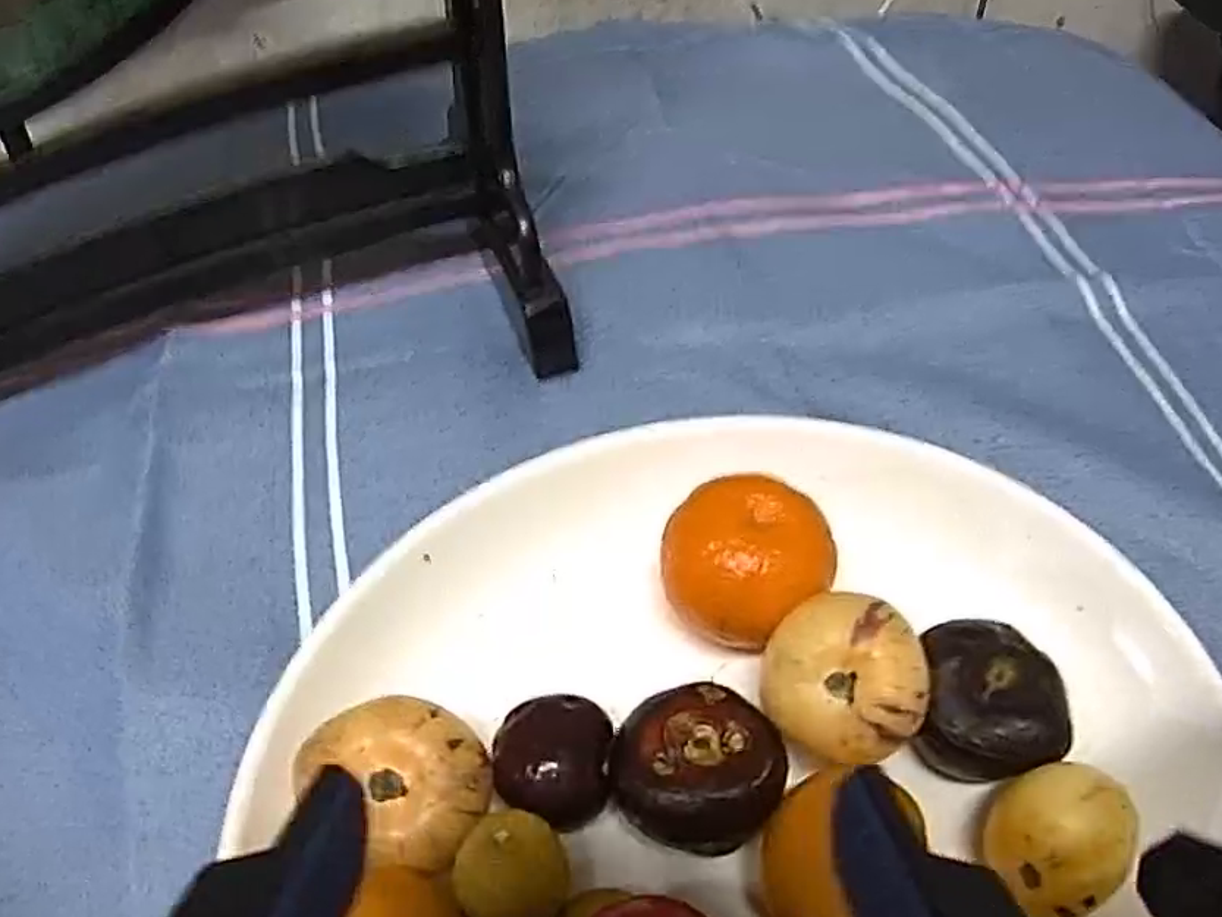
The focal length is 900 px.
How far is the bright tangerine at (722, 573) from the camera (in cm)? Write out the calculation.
True size ≈ 4.5 cm
Opposite edges: (676, 615), (809, 497)
Size in pixels = √((809 − 676)² + (615 − 497)²) = 178 px
Depth = focal length × true size / size in pixels = 900 × 4.5 / 178 = 22.8 cm
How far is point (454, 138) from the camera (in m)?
0.33
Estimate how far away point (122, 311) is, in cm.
31.3
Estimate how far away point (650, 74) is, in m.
0.42
